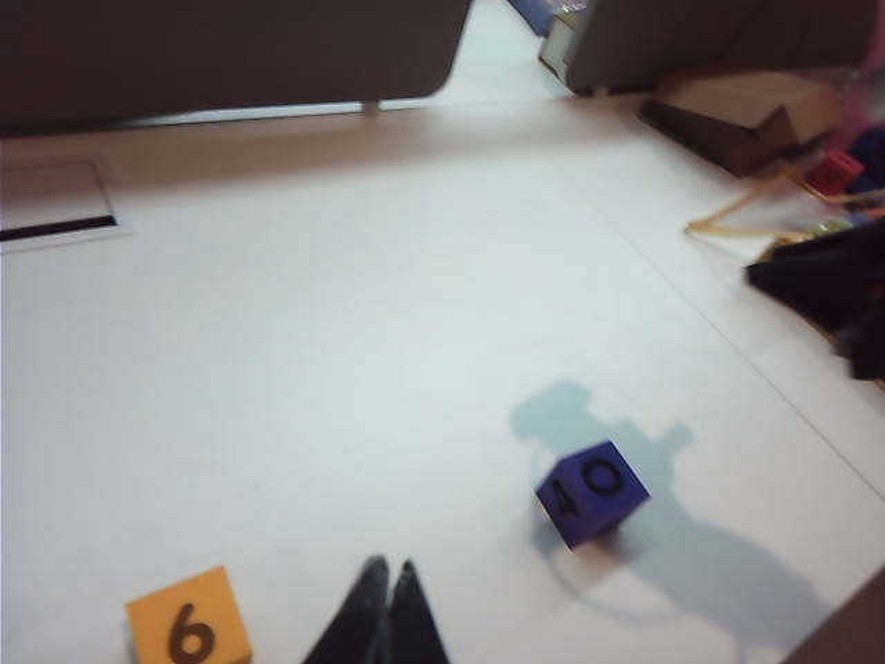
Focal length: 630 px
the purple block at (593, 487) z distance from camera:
0.445 metres.
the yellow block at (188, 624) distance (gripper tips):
0.282 metres.
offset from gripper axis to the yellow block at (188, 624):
Left by 0.127 metres, down by 0.206 metres.
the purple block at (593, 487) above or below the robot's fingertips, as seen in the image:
Above.
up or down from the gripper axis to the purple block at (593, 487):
Down.
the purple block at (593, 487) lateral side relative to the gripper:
Right.
